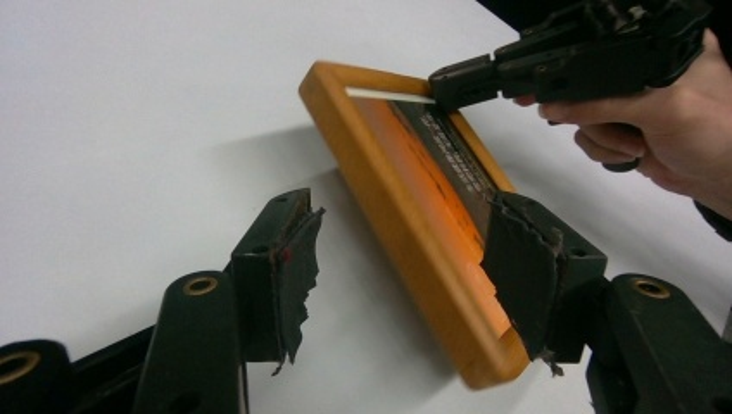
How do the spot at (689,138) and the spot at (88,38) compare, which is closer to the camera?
the spot at (689,138)
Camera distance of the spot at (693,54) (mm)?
187 millimetres
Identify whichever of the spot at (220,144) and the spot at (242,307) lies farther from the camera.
the spot at (220,144)
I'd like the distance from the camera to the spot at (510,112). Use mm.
375 millimetres
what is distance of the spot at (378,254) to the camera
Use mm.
218 millimetres
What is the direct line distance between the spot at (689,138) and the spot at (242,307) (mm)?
245 millimetres
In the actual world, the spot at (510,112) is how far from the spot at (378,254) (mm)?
242 millimetres
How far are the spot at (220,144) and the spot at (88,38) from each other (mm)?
130 millimetres
